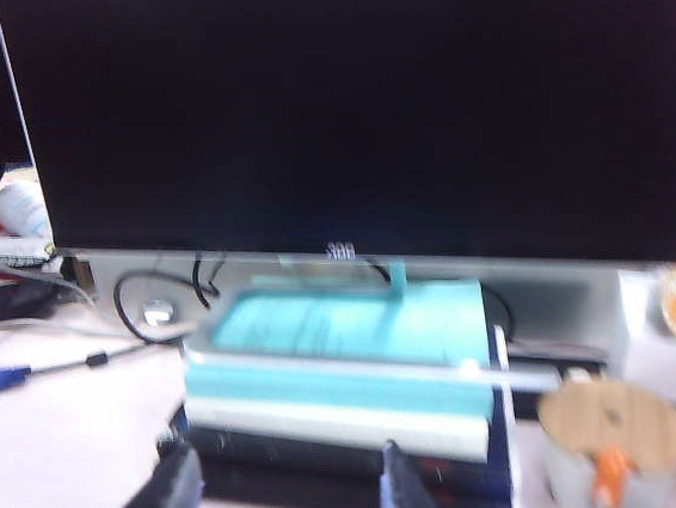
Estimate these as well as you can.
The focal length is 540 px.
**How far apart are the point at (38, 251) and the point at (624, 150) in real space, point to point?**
76.7 centimeters

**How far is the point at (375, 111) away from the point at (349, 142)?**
3.1 centimeters

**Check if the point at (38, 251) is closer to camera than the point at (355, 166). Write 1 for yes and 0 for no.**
0

